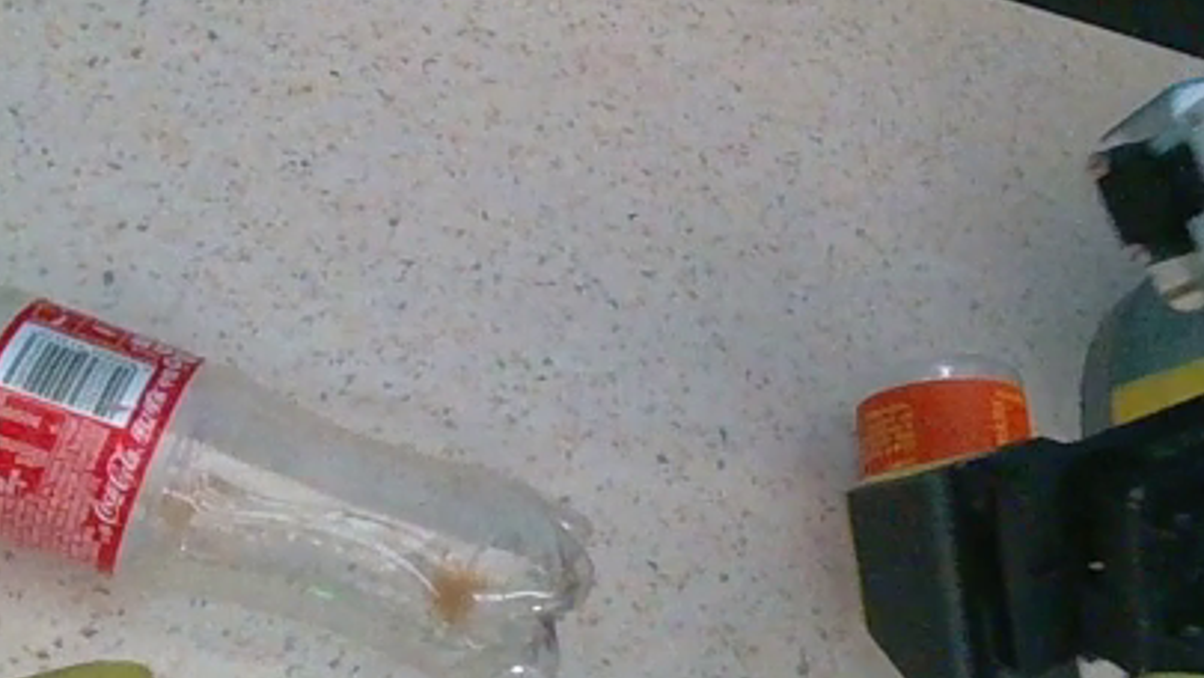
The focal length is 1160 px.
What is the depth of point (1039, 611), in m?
0.225
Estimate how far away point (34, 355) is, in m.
0.282
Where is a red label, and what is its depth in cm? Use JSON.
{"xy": [69, 405], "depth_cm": 27.9}
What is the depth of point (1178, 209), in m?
0.216
